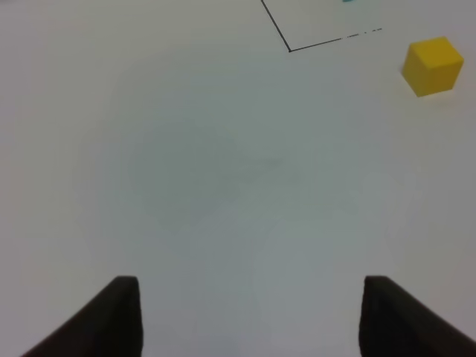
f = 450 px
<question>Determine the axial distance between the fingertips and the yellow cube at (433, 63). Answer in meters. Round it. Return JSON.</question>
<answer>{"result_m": 0.37}</answer>
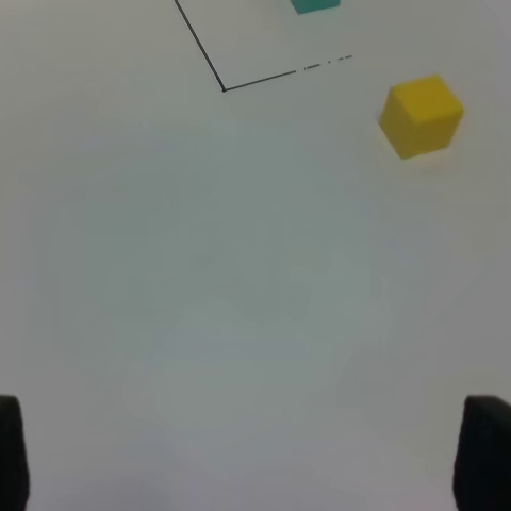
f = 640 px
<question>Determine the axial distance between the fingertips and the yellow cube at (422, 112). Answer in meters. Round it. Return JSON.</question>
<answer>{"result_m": 0.38}</answer>
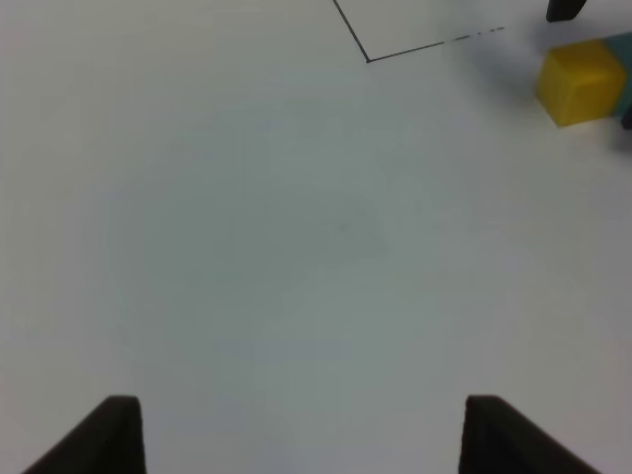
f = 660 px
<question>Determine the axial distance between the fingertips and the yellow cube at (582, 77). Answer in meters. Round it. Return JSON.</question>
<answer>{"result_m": 0.36}</answer>
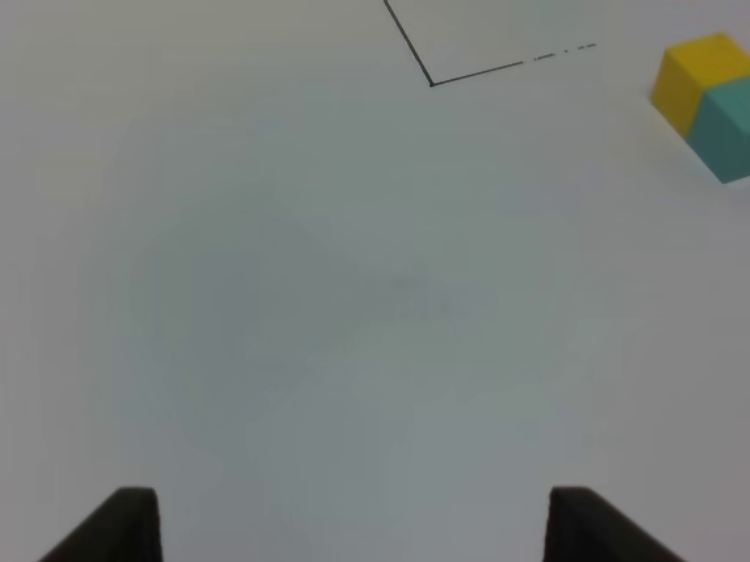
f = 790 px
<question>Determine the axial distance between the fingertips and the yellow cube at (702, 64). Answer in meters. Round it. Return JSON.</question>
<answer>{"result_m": 0.39}</answer>
